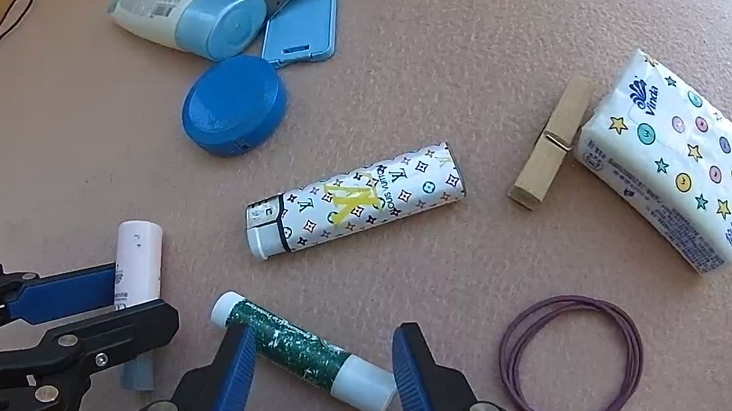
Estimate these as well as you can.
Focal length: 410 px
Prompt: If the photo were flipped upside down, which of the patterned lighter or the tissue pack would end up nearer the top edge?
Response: the patterned lighter

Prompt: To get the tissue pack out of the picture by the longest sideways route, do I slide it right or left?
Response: left

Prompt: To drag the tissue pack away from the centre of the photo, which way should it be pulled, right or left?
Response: right

